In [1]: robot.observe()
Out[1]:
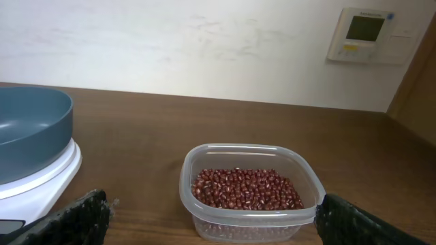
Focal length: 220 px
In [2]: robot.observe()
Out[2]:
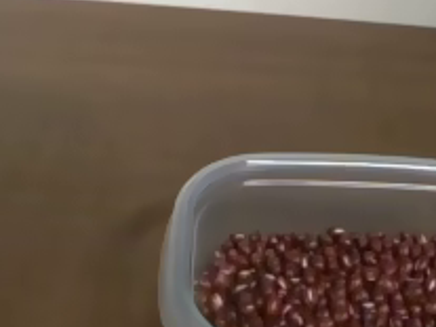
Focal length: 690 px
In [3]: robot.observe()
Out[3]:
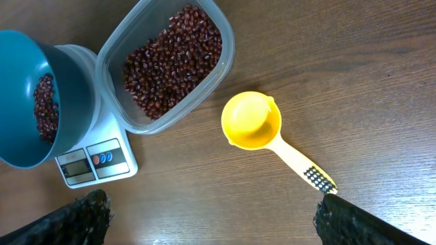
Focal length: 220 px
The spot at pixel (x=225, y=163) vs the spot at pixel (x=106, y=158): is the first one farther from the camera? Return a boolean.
false

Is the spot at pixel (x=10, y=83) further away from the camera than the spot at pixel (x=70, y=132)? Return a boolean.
true

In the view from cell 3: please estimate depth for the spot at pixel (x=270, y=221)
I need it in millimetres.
The spot at pixel (x=270, y=221) sits about 276mm away.

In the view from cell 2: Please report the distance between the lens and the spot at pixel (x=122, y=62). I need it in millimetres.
523mm from the camera.

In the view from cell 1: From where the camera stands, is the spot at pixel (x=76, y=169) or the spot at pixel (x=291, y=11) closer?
The closer one is the spot at pixel (x=76, y=169).

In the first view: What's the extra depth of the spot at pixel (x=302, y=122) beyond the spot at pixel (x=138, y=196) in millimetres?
by 252mm

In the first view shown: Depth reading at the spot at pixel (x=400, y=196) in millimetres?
Roughly 357mm from the viewpoint.

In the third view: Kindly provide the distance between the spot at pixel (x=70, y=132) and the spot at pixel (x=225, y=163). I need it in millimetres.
Around 197mm, point to point.

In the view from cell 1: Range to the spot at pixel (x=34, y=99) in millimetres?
339mm from the camera.

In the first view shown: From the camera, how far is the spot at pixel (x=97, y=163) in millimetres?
It's 352mm away.

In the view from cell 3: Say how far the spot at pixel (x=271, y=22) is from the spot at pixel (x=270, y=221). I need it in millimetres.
Looks like 241mm.

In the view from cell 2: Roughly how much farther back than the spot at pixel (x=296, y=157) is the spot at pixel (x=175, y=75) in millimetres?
The spot at pixel (x=175, y=75) sits 209mm further back.

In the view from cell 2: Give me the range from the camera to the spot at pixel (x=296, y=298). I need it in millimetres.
Estimated at 273mm.

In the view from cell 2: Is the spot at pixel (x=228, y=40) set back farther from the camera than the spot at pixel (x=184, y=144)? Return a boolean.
true

